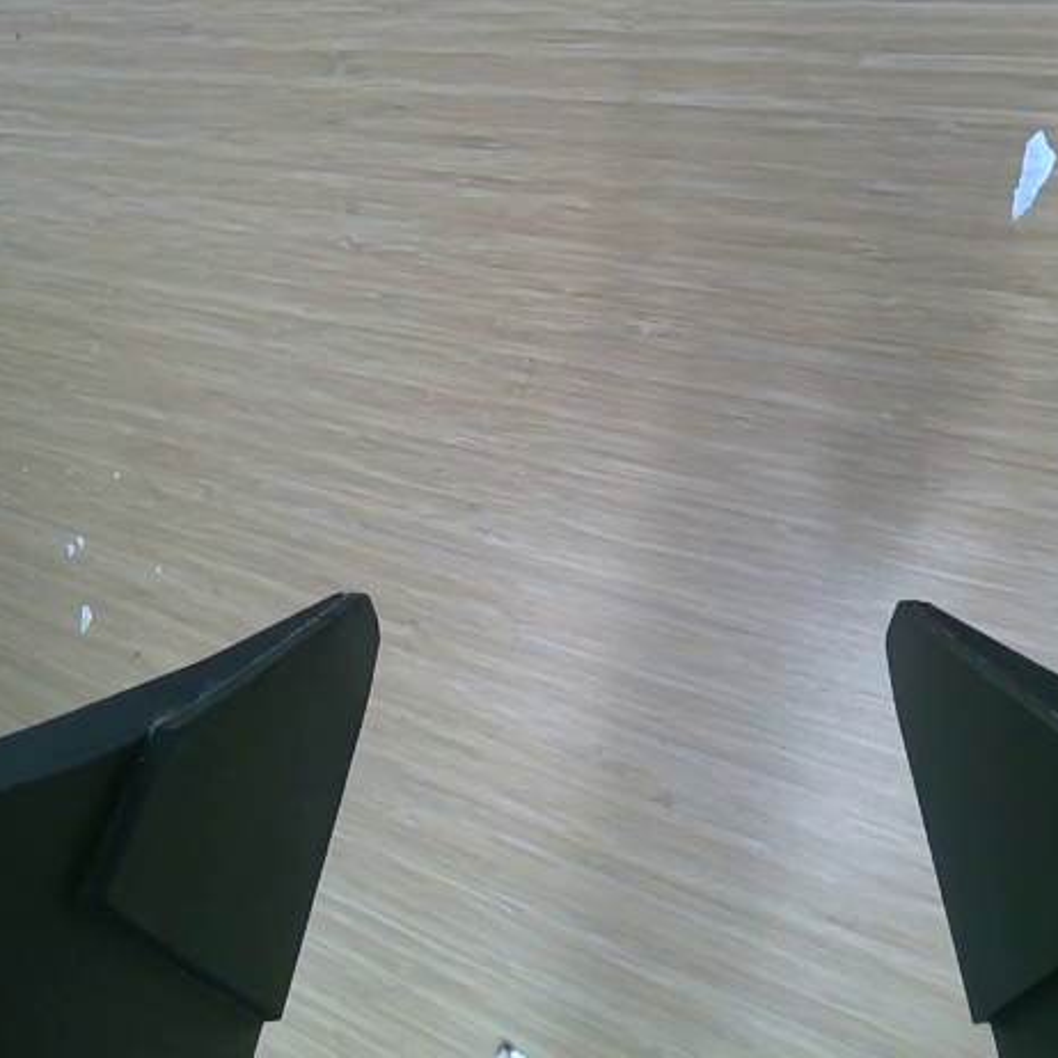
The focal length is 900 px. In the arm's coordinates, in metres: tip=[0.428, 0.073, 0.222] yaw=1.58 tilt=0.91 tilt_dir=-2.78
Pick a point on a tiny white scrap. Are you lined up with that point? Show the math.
Tiny white scrap: pixel (1038, 163)
Where the gripper would land, going straight down: (854, 538)
Offset right in the image ≈ 0.061 m
Offset up in the image ≈ 0.131 m
Image right, in the arm's axes = (cos(yaw), sin(yaw)) = (cos(1.58), sin(1.58)) = (-0.009, 1.000)
Image up, in the arm's axes = (-sin(yaw), cos(yaw)) = (-1.000, -0.009)
Move = offset right × image right + offset up × image up = 0.061 × (-0.009, 1.000) + 0.131 × (-1.000, -0.009) = (-0.132, 0.060) m
Goal = tip + move = (0.428, 0.073) + (-0.132, 0.060) = (0.296, 0.133) m
Distance to move = √((-0.132)² + 0.060²) = 0.145 m
Lined up (within 0.02 m)? 0.145 ≥ 0.02, so no
